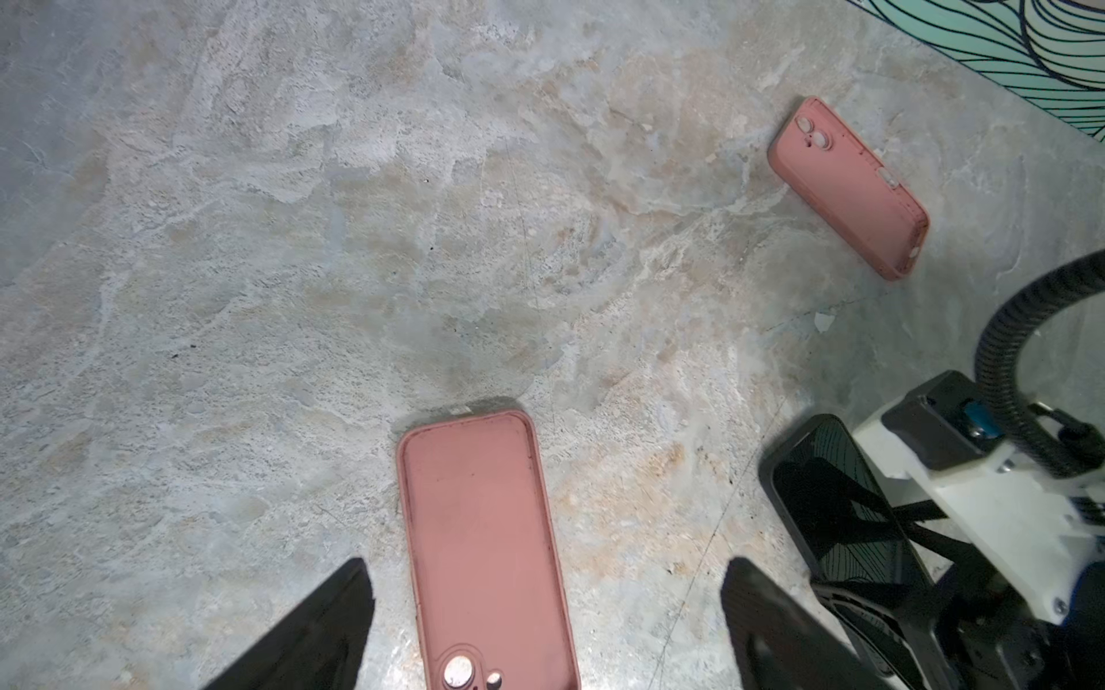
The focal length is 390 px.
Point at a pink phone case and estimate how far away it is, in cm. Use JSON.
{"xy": [819, 156], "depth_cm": 31.9}
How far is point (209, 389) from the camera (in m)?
0.19
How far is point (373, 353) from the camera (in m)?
0.21
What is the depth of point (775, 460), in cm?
25.6
